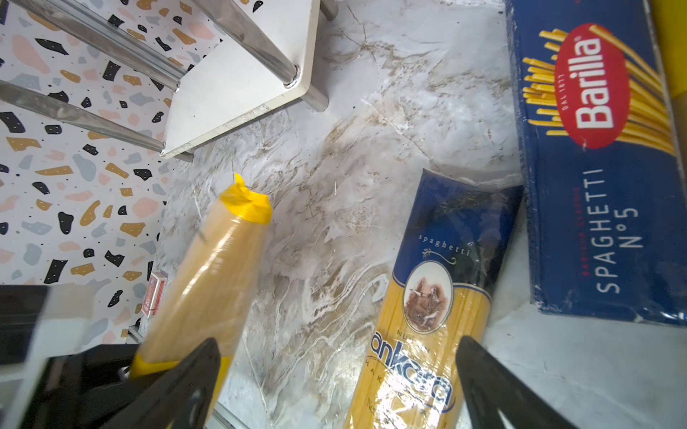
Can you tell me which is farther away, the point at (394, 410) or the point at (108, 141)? The point at (108, 141) is further.
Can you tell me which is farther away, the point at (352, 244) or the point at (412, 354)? The point at (352, 244) is further.
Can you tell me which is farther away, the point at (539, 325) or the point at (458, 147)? The point at (458, 147) is further.
